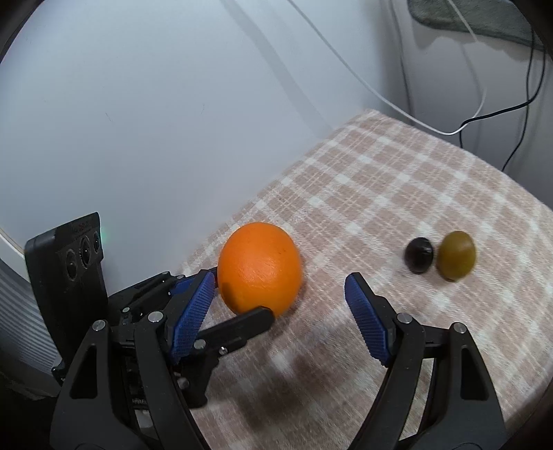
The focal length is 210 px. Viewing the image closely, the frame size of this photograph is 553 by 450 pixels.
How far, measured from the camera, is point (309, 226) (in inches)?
7.79

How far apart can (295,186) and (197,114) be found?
130 millimetres

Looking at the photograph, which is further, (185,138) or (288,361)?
(185,138)

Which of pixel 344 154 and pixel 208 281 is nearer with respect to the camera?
pixel 208 281

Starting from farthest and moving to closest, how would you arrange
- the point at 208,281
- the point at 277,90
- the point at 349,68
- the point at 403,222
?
the point at 349,68, the point at 277,90, the point at 403,222, the point at 208,281

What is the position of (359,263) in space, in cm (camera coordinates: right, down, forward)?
(6.5, 3.5, 15.7)

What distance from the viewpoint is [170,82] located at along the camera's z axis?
14.6 centimetres

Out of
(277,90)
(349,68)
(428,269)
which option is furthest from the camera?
(349,68)

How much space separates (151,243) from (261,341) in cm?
16.7

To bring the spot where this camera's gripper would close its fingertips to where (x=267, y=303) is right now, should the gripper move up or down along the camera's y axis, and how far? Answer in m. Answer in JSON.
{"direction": "down", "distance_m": 0.018}

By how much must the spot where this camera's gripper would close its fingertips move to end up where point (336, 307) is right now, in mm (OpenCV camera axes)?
(42, 30, 15)

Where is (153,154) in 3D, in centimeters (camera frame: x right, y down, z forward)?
(-12.0, -6.2, 17.3)

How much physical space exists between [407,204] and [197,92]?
0.219m

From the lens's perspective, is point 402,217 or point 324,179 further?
point 324,179

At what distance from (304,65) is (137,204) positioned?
24.3 centimetres

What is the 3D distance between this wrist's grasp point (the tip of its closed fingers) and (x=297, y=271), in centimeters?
2.4

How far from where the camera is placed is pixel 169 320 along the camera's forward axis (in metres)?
0.070

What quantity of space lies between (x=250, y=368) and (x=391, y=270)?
13.5 centimetres

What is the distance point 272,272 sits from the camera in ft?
0.435

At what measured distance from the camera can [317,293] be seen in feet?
0.519

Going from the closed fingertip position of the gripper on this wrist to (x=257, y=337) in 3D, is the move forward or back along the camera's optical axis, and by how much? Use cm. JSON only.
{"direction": "forward", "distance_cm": 2.5}

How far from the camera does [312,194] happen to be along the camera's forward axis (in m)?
0.219

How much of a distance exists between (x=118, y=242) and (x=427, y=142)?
14.60 inches

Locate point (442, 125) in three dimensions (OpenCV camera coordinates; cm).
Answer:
(31.9, -18.1, 28.9)

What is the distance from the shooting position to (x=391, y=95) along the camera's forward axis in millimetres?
296

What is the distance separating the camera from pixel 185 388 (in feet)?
0.226

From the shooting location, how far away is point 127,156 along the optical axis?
6.26 inches
